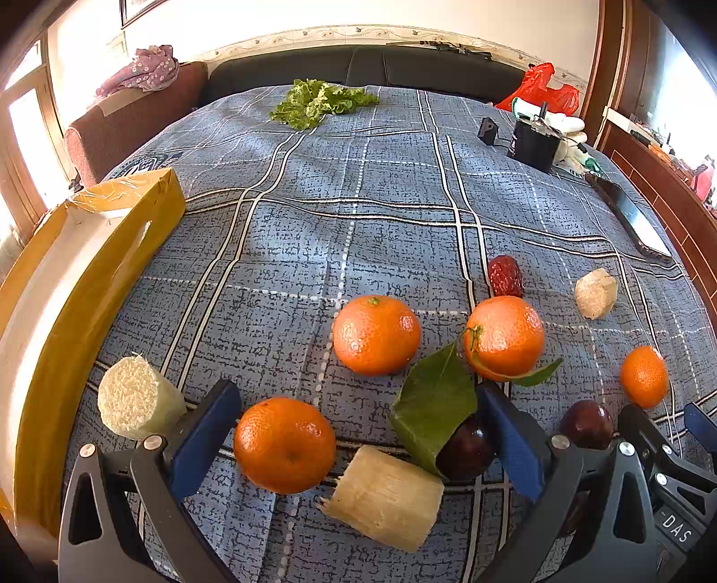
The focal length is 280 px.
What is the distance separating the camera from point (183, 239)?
0.557 ft

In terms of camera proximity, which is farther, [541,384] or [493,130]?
[493,130]

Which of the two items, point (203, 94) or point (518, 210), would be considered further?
point (203, 94)

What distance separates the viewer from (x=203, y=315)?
13.2 cm

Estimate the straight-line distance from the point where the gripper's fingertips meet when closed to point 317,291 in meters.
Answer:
0.046

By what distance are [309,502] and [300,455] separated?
0.032 metres

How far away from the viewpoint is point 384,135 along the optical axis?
260mm

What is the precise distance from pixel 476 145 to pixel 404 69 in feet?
3.775

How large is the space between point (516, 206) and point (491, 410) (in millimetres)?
183

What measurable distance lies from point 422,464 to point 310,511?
1.84 inches

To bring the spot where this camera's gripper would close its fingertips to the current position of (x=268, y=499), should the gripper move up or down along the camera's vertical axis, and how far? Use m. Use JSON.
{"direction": "down", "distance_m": 0.042}

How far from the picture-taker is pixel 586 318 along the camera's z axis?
130 millimetres

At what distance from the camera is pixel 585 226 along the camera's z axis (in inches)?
6.90

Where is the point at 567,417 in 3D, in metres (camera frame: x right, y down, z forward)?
(0.095, 0.052, 0.090)

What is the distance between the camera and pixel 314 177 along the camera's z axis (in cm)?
20.3

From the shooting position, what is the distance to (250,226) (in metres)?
0.168

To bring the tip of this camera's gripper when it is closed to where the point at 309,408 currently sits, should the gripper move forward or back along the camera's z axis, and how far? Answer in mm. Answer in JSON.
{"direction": "back", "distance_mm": 44}

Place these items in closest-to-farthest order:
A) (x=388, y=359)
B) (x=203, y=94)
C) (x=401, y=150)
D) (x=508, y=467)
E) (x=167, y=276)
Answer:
1. (x=508, y=467)
2. (x=388, y=359)
3. (x=167, y=276)
4. (x=401, y=150)
5. (x=203, y=94)

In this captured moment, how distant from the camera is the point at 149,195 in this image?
5.63 inches

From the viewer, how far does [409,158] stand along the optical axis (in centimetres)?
22.4

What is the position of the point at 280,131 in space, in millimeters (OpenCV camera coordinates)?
(-91, -204, 276)

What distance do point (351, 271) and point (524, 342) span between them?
0.094m

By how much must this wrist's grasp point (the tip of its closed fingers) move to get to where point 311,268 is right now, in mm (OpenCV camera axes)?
(-25, -53, 18)

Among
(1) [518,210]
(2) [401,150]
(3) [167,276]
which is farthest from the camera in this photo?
(2) [401,150]

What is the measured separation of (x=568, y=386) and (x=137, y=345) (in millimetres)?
237

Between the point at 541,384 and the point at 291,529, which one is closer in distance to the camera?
the point at 291,529

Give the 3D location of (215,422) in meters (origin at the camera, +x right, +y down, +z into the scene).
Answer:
(-0.051, 0.043, 0.083)
